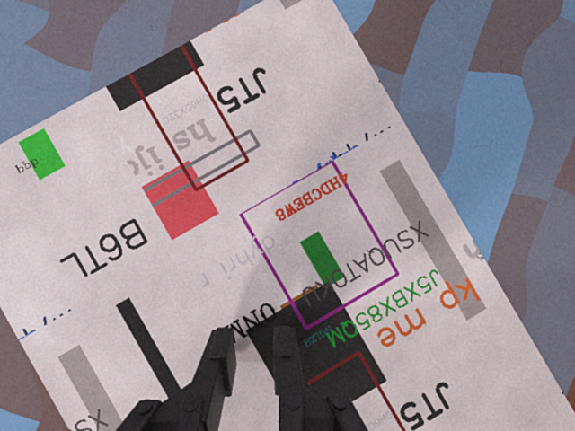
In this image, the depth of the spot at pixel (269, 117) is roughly 15 centimeters.
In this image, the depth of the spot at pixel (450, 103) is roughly 15 centimeters.
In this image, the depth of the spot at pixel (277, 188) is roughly 15 centimeters.
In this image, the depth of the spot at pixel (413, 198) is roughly 15 centimeters.
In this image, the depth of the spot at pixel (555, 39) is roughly 15 centimeters.
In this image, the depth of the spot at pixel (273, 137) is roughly 15 centimeters.
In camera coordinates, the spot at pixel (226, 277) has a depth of 14 centimeters.
